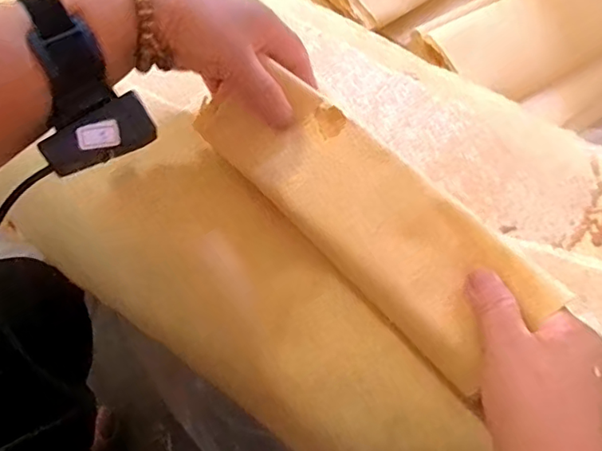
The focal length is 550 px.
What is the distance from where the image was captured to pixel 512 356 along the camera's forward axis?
0.310 m

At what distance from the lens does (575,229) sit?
444 mm

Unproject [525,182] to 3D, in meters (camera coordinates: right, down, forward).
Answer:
(0.184, -0.036, 0.463)

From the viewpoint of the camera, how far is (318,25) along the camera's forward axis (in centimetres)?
51.6

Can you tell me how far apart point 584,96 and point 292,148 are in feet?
1.255

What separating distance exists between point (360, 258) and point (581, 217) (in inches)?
7.80

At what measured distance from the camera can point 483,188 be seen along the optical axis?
45.7cm

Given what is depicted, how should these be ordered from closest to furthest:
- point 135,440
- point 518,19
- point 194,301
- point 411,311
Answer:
point 411,311, point 194,301, point 518,19, point 135,440

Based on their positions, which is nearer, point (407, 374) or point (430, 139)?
point (407, 374)

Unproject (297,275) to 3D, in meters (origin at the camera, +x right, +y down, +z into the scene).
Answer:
(-0.003, 0.036, 0.391)

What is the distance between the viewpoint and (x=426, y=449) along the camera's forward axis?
37.0 centimetres

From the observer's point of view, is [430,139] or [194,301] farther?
[430,139]

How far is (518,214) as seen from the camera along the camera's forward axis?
0.448 meters

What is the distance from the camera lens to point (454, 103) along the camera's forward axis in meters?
0.495

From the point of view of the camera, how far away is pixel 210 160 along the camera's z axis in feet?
1.409

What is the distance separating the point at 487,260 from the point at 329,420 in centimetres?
15.5

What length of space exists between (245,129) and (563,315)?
0.784 feet

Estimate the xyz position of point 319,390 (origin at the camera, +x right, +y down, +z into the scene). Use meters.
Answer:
(0.013, 0.116, 0.388)

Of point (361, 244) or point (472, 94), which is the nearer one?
point (361, 244)

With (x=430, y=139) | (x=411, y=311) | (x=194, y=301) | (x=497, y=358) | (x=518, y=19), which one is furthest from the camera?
(x=518, y=19)

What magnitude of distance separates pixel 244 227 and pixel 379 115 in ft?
0.536

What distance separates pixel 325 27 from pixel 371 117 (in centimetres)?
11.0

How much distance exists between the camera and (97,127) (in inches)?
13.11
